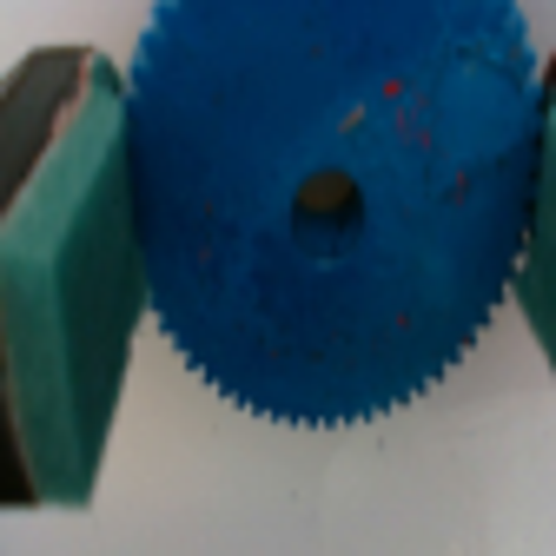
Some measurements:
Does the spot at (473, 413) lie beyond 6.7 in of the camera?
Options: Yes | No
Yes
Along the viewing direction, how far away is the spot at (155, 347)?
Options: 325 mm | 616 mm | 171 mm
325 mm
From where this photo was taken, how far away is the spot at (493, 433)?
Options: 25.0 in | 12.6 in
12.6 in
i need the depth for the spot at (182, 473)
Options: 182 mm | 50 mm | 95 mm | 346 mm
346 mm
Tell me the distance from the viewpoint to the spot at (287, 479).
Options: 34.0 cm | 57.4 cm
34.0 cm
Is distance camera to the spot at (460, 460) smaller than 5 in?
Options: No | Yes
No
